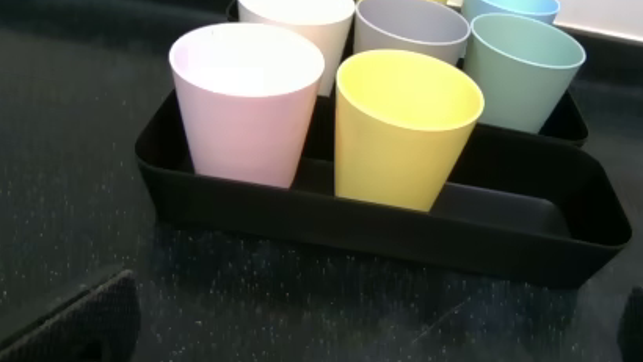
pixel (331, 220) depth:
26.1 centimeters
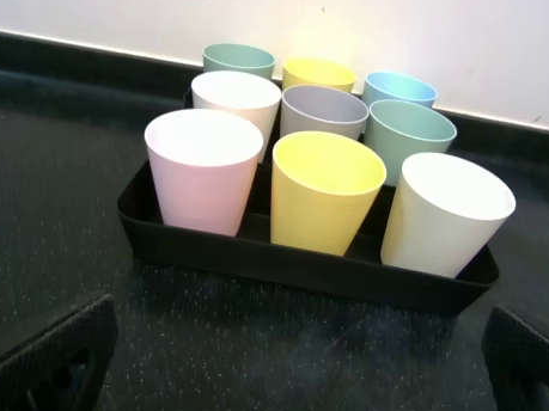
pixel (258, 97) depth:
34.5 centimeters
